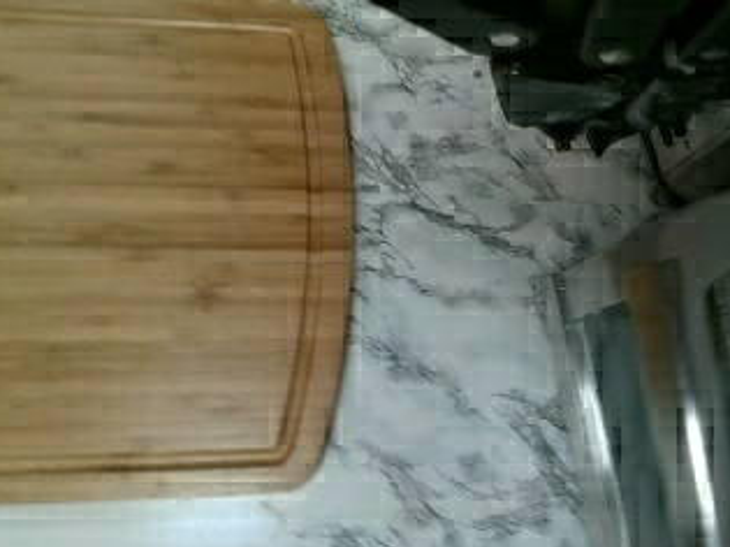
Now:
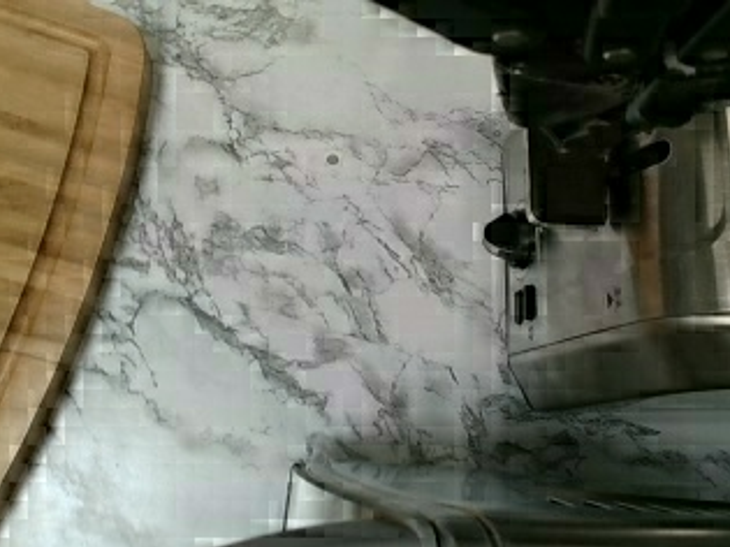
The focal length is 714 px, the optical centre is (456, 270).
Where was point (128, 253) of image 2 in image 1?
[360, 181]
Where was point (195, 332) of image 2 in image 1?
[426, 225]
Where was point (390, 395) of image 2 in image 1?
[576, 235]
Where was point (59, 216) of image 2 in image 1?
[311, 162]
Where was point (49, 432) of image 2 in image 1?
[352, 320]
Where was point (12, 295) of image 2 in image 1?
[301, 224]
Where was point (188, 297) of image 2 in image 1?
[412, 201]
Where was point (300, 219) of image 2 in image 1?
[470, 124]
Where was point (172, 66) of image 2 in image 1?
[339, 36]
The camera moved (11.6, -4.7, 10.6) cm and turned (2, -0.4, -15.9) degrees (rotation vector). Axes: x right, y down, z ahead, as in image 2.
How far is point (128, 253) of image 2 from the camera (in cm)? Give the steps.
Same point in image 1: (360, 181)
Lens distortion: small
With the camera's turn undone = (360, 181) rotated by (-2, 0.4, 15.9) degrees = (390, 184)
Parallax in x = 390 - 128 = 262 px
Pixels from centre = 390 - 456 = -66 px
Depth = (focal length × move right - pixels from centre × move ahead) / parallax = (714 × 11.6 - (-66) × 10.6) / 262 = (8282.4 - (-699.6)) / 262 = 8982 / 262 = 34.3 cm
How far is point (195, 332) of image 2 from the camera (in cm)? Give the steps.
Same point in image 1: (426, 225)
Lens distortion: small
With the camera's turn undone = (426, 225) rotated by (-2, 0.4, 15.9) degrees = (441, 244)
Parallax in x = 441 - 195 = 246 px
Pixels from centre = 441 - 456 = -15 px
Depth = (focal length × move right - pixels from centre × move ahead) / parallax = (714 × 11.6 - (-15) × 10.6) / 246 = (8282.4 - (-159)) / 246 = 8441.4 / 246 = 34.3 cm
